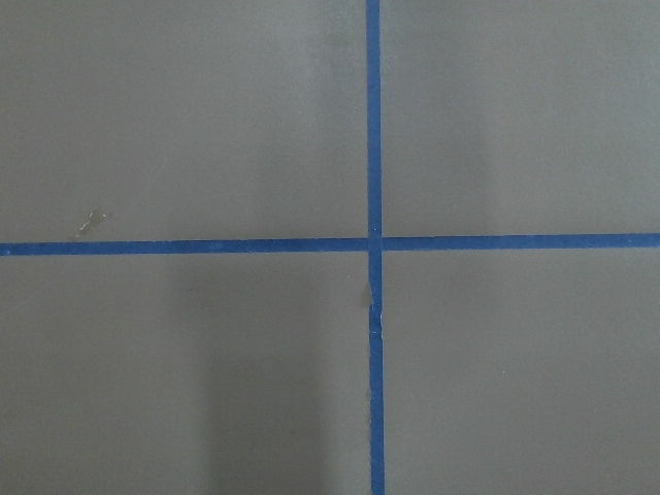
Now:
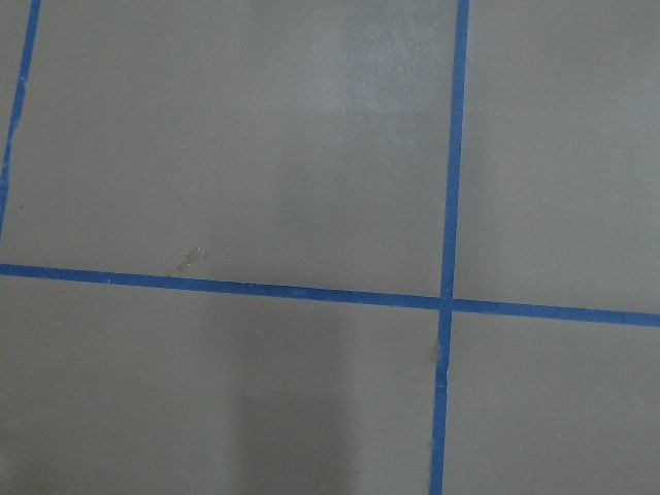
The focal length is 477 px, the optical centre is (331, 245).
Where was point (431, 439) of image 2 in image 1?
[369, 389]
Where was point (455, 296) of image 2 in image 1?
[384, 234]
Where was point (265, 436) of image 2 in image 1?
[192, 403]
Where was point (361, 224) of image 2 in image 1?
[277, 165]
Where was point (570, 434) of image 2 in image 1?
[516, 370]
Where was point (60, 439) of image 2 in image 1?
out of view
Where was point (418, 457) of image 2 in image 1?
[356, 409]
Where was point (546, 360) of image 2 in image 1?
[485, 294]
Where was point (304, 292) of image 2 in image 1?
[221, 245]
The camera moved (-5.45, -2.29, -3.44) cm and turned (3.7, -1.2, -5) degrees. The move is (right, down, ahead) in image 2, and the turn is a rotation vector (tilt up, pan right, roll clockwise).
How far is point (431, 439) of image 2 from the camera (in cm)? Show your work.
In image 1: (369, 389)
Lens distortion: small
With the camera's turn undone = (369, 389) rotated by (-3.7, 1.2, 5) degrees = (366, 427)
Disparity in x = 366 − 431 = -65 px
Pixels from centre = 366 − 331 = 35 px
Depth = (focal length × move right − pixels from centre × move ahead) / disparity = (477 × (-5.45) − 35 × (-3.44)) / (-65) = (-2599.65 − (-120.4)) / (-65) = -2479.25 / (-65) = 38.1 cm
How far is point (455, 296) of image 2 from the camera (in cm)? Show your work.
In image 1: (384, 234)
Lens distortion: small
With the camera's turn undone = (384, 234) rotated by (-3.7, 1.2, 5) degrees = (394, 270)
Disparity in x = 394 − 455 = -61 px
Pixels from centre = 394 − 331 = 63 px
Depth = (focal length × move right − pixels from centre × move ahead) / disparity = (477 × (-5.45) − 63 × (-3.44)) / (-61) = (-2599.65 − (-216.72)) / (-61) = -2382.93 / (-61) = 39.1 cm
